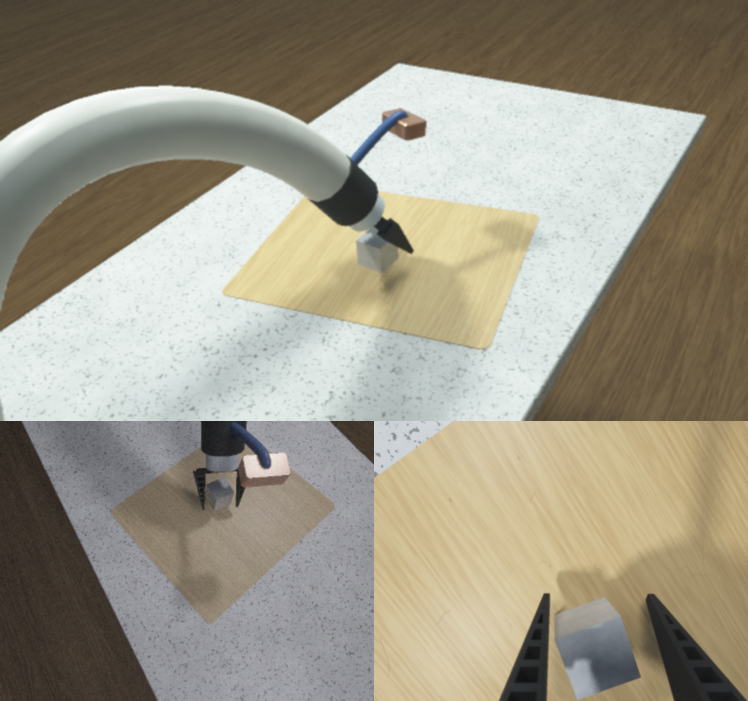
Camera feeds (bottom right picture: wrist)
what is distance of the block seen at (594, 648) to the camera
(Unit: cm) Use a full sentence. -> From the lens, the block seen at (594, 648) is about 12.9 cm away.
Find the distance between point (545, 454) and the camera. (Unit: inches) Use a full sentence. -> Looking through the camera, point (545, 454) is about 6.1 in away.
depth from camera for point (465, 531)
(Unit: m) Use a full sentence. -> The estimated depth of point (465, 531) from the camera is 0.159 m.
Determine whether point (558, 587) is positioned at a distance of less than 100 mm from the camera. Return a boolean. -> False
